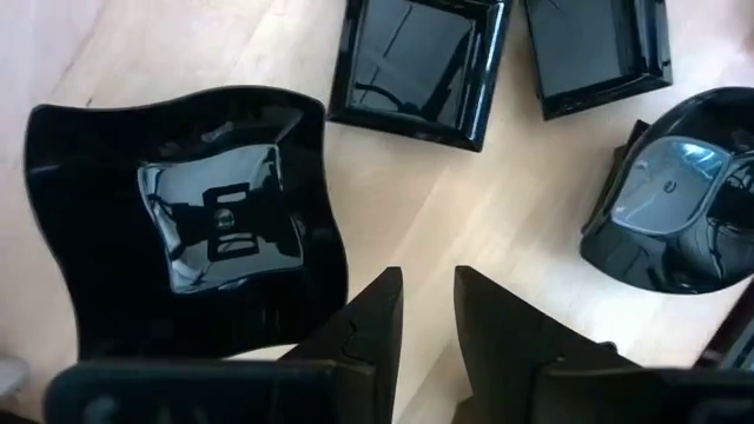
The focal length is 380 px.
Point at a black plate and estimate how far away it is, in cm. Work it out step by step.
Location: (601, 45)
Edge pixels: (535, 59), (668, 40)
Apparent size = sqrt((668 - 535)^2 + (59 - 40)^2) = 134 px
Real size ≈ 5.8 cm
Depth = focal length * real size / apparent size = 380 * 5.8 / 134 = 16.4 cm
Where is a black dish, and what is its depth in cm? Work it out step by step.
Location: (420, 54)
Edge pixels: (341, 45), (495, 76)
Apparent size = sqrt((495 - 341)^2 + (76 - 45)^2) = 157 px
Real size ≈ 6.3 cm
Depth = focal length * real size / apparent size = 380 * 6.3 / 157 = 15.2 cm
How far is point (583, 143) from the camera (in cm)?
17.8
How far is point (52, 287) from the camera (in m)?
0.147
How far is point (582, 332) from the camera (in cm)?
19.9
